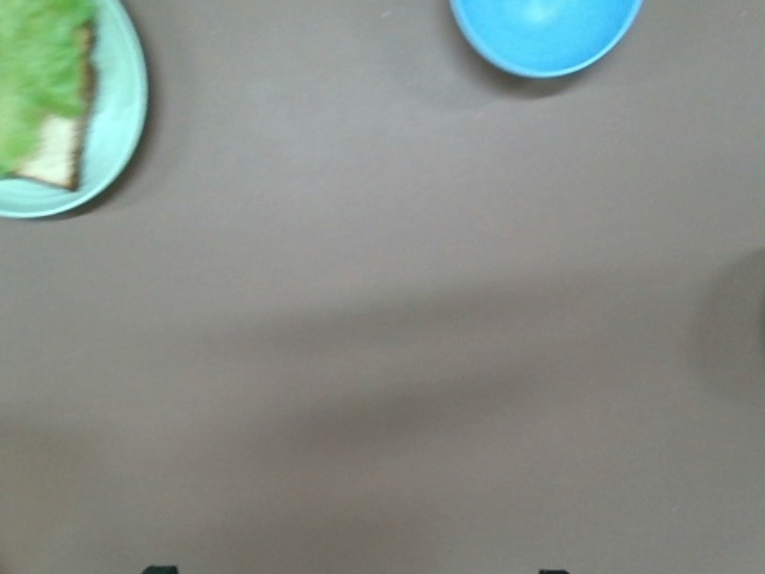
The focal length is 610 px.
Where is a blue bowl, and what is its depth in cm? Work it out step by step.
Position in the image: (542, 25)
Endpoints: (459, 25), (629, 25)
Span in the image = 629 - 459 = 170 px
Actual span: about 12.2 cm
Depth = focal length * actual span / span in the image = 610 * 12.2 / 170 = 43.8 cm
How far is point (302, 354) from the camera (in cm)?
51.5
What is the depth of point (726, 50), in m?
0.468
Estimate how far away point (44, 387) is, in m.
0.519
